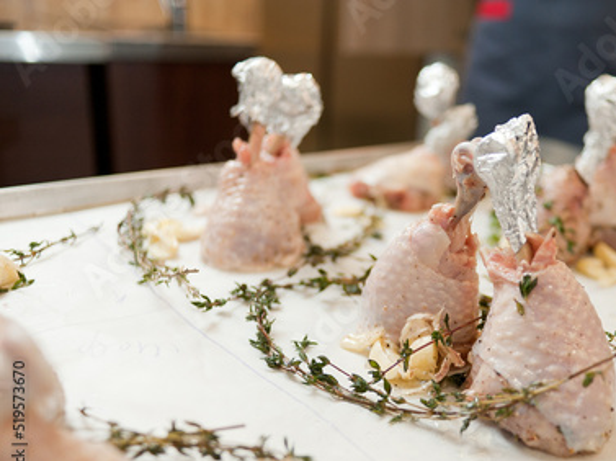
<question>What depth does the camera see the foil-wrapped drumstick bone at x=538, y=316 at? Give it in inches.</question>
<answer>15.0in</answer>
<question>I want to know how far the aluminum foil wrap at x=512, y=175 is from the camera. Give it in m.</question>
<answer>0.382m</answer>
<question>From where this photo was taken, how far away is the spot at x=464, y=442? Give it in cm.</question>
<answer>37.9cm</answer>
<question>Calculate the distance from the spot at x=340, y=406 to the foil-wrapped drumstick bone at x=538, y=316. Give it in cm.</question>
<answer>8.7cm</answer>
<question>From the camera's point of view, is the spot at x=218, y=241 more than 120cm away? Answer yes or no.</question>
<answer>no</answer>
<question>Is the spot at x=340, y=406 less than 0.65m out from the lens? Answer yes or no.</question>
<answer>yes</answer>
